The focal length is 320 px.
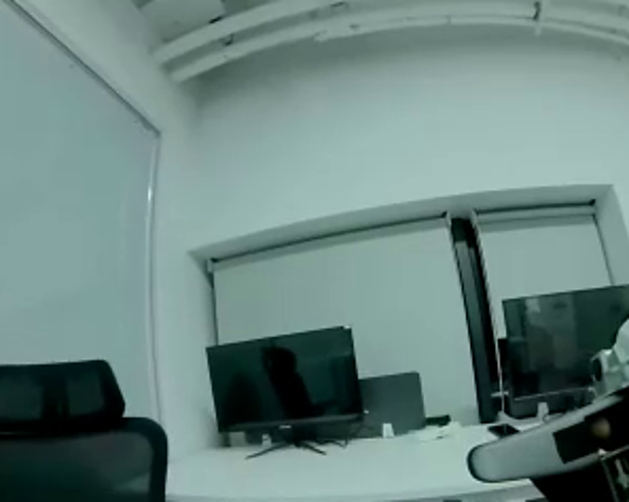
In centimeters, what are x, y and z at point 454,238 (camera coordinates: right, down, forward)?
(74.8, -9.5, 167.3)

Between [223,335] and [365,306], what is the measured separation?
802 mm

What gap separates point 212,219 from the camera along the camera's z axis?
5.991ft

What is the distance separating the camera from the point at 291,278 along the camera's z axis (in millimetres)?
1736

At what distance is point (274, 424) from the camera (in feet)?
3.778

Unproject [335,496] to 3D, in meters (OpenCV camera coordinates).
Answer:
(0.038, 0.580, 0.612)

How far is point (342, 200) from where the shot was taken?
1653 millimetres

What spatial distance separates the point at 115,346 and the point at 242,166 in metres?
1.200

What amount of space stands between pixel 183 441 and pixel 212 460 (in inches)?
8.91

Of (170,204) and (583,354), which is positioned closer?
(583,354)

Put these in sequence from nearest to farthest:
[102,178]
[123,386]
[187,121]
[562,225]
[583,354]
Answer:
[583,354]
[123,386]
[102,178]
[562,225]
[187,121]

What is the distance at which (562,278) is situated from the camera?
1.419 m

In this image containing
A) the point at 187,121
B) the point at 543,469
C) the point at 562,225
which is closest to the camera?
the point at 543,469

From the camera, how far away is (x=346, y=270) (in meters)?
1.673

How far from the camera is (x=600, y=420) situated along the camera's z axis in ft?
0.407

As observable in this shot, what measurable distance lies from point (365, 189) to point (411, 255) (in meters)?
0.406

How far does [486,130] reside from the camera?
5.349 feet

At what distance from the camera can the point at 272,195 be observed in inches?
69.93

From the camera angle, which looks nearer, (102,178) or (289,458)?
(289,458)

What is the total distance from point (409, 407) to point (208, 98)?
92.31 inches

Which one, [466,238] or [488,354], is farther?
[466,238]

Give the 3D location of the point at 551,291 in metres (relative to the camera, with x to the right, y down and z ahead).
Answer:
(1.226, 0.142, 1.411)

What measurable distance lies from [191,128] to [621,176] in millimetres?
2550
